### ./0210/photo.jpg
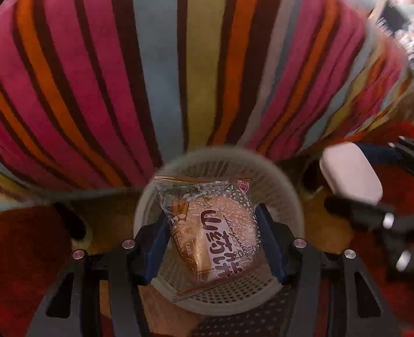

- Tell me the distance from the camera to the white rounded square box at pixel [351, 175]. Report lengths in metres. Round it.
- Around 0.10 meters.
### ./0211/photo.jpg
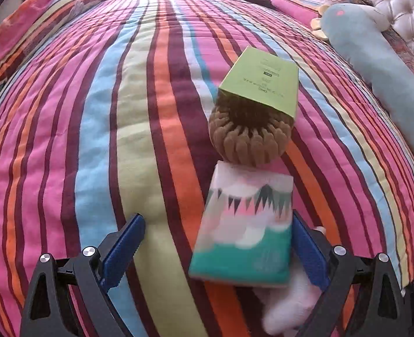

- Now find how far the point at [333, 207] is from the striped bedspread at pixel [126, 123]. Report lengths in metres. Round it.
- Around 0.19 meters.
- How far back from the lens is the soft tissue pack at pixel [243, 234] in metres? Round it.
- Around 0.09 meters.
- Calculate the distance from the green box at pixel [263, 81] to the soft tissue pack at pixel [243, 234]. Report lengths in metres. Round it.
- Around 0.10 meters.
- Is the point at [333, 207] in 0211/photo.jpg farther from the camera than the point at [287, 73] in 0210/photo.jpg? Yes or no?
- No.
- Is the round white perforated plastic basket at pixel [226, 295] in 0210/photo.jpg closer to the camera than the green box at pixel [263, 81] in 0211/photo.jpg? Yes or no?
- No.
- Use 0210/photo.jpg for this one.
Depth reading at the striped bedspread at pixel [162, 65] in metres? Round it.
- Around 0.13 meters.
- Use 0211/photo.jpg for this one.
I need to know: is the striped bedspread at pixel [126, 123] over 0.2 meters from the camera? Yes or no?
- No.
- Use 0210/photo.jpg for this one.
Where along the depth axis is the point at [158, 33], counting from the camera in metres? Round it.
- Around 0.10 meters.
